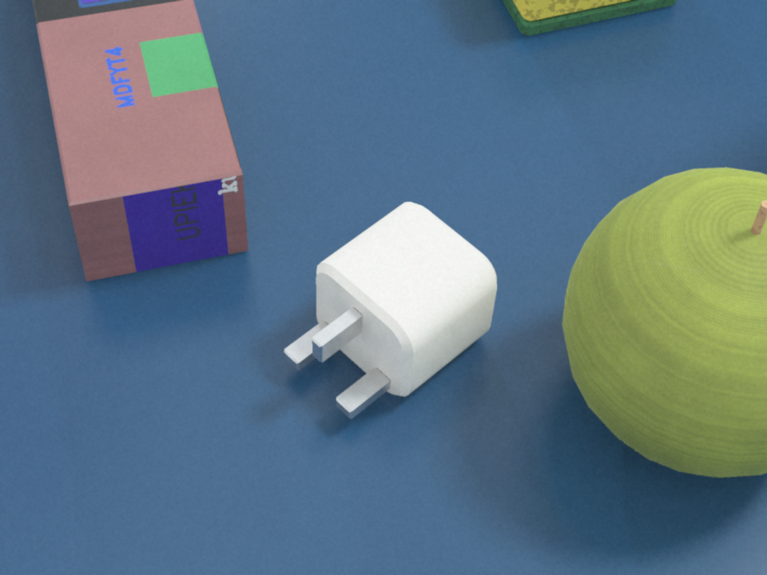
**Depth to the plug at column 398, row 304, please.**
14 in

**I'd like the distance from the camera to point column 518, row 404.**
15 in

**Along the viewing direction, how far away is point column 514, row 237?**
17 in

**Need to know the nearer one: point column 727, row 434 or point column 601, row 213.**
point column 727, row 434

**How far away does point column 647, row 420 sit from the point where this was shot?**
13 in

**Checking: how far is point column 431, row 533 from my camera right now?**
14 in

